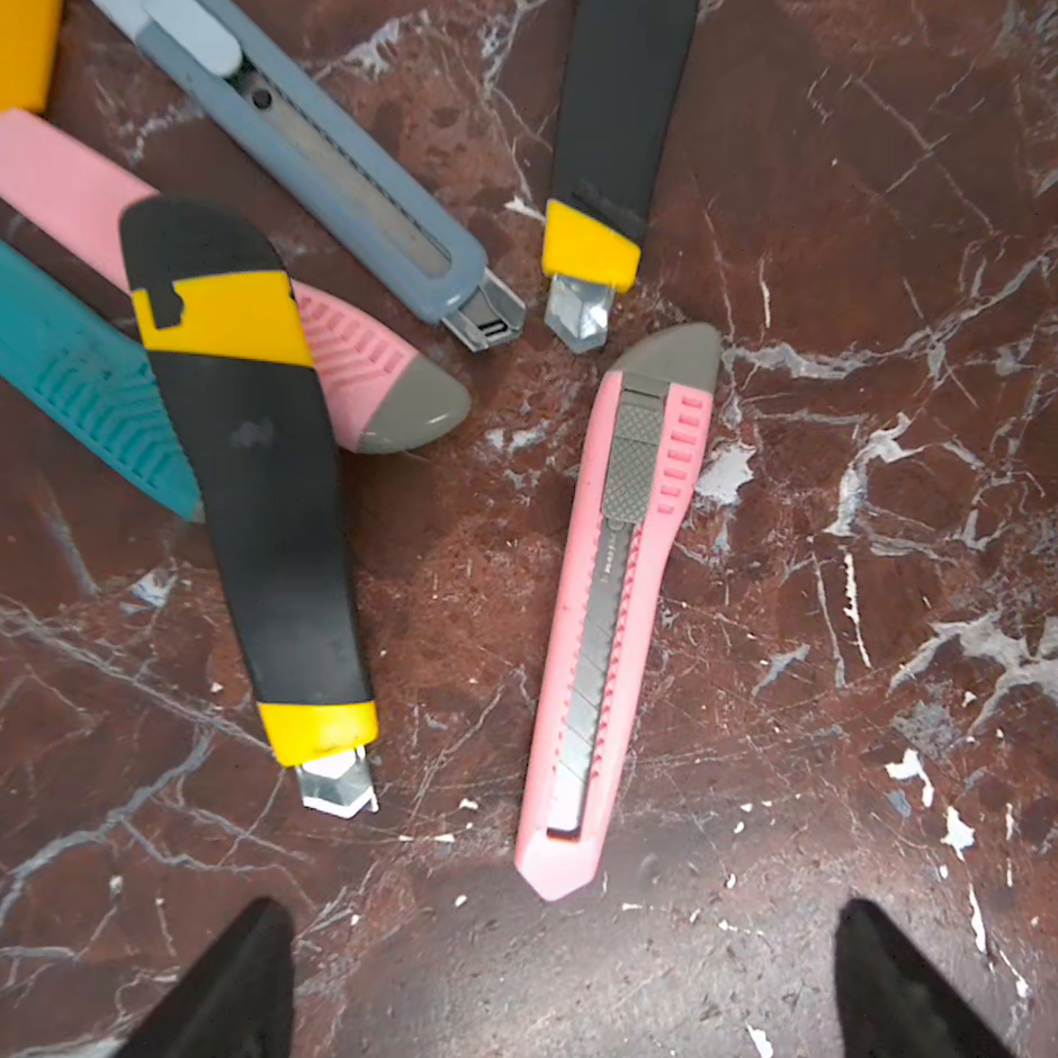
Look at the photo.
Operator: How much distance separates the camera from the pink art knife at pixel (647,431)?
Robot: 0.218 meters.
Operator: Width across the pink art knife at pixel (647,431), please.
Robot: 0.029 meters.
